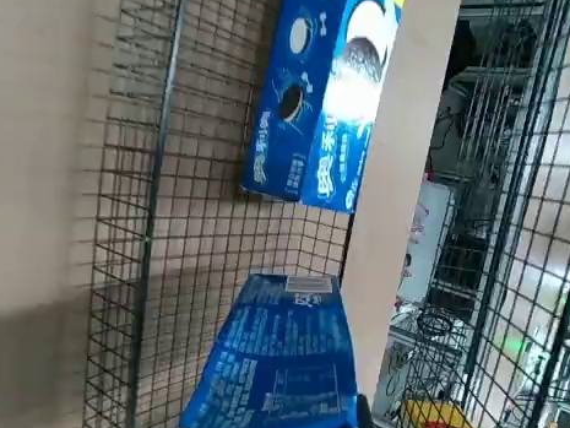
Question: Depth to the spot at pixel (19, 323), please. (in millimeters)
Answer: approximately 235 mm

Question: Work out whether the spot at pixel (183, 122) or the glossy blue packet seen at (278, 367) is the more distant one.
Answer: the spot at pixel (183, 122)

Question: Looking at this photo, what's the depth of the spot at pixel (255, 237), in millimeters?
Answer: approximately 354 mm

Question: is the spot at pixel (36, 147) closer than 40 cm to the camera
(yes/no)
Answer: yes

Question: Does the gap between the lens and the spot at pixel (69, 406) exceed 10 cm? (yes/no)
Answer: yes

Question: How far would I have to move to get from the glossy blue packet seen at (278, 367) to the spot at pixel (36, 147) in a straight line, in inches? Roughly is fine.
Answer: approximately 6 in

